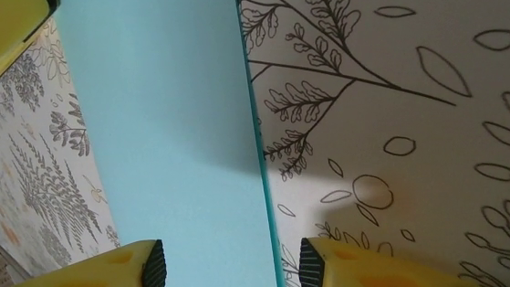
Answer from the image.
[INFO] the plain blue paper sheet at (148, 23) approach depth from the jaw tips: 41 mm
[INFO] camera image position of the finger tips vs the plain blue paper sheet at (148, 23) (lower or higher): lower
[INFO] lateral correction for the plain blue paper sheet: 25 mm left
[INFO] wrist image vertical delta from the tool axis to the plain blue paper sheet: 52 mm up
